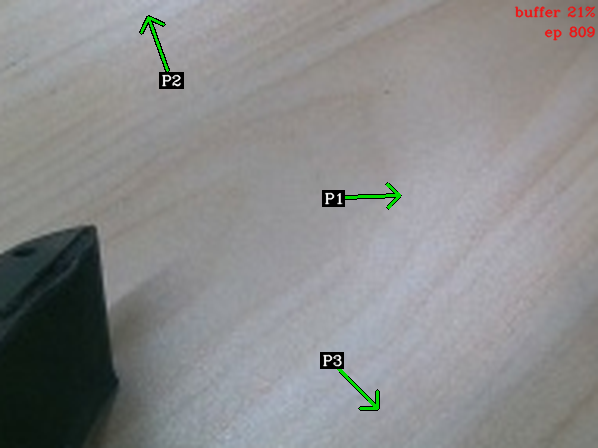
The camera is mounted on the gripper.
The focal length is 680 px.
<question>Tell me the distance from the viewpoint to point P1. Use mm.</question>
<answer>127 mm</answer>
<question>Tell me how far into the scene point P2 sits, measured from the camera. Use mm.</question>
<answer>145 mm</answer>
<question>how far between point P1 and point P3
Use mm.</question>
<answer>40 mm</answer>
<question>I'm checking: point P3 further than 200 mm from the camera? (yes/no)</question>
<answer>no</answer>
